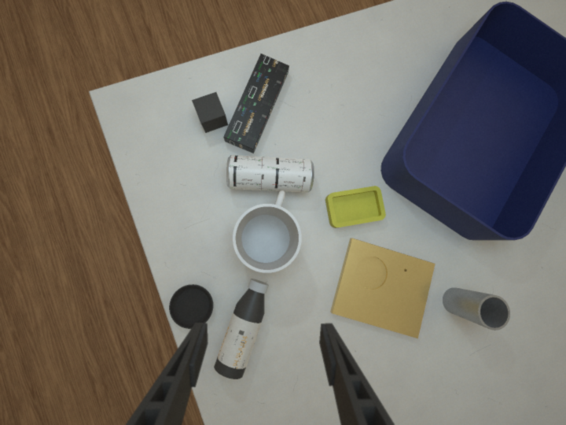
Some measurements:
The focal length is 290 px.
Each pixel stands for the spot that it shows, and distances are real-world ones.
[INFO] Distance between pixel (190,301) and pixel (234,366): 5 inches
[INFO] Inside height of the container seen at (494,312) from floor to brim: 3 inches
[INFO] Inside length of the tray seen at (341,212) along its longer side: 3 inches
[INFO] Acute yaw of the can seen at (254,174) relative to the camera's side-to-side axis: 2°
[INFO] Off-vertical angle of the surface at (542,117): 90°
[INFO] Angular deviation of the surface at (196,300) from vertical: 90°
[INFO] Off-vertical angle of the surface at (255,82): 90°
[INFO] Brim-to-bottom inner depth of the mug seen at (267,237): 3 inches
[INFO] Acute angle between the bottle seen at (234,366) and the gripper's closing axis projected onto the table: 72°
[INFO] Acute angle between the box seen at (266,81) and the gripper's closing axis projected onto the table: 69°
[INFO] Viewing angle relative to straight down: 8°
